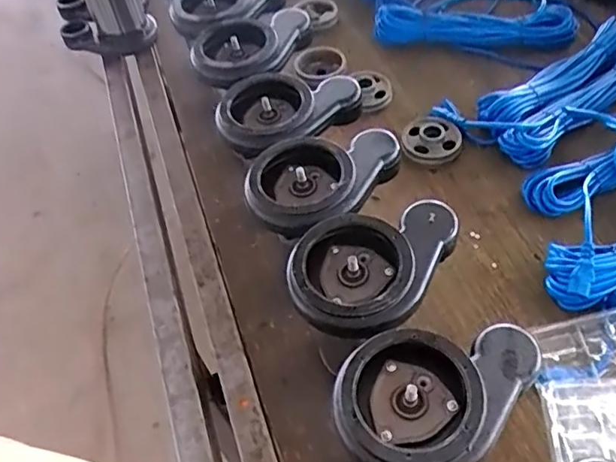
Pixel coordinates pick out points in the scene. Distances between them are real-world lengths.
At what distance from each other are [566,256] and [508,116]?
10.65 inches

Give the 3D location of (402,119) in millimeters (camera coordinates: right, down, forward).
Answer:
(159, -187, 922)

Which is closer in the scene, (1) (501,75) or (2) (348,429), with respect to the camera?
(2) (348,429)

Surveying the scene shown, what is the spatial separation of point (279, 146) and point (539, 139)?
404mm

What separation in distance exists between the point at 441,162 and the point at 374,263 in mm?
357

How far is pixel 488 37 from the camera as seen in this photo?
3.244ft

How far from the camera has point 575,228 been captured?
28.39 inches

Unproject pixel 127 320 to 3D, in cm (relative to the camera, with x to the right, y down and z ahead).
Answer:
(-55.6, 27.8, 174.0)

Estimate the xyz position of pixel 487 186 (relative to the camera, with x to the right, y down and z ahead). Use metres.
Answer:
(0.260, -0.064, 0.780)

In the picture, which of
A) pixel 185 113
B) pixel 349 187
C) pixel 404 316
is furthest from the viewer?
pixel 185 113

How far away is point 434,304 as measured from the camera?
2.188 ft

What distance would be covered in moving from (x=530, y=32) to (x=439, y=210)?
0.63 metres

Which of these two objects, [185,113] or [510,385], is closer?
[510,385]

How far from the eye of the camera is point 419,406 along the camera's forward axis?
42.6cm

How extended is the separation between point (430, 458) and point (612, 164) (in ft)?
1.80

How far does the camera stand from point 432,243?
503 millimetres

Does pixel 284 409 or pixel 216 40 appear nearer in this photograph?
pixel 284 409

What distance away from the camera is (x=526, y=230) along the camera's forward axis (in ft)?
2.40

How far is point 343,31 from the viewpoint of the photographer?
3.676ft

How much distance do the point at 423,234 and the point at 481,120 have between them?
39.4 cm

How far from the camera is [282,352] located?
66.4cm

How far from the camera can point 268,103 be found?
67.2cm

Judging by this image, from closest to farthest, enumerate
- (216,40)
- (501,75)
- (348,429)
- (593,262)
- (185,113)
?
(348,429)
(593,262)
(216,40)
(501,75)
(185,113)
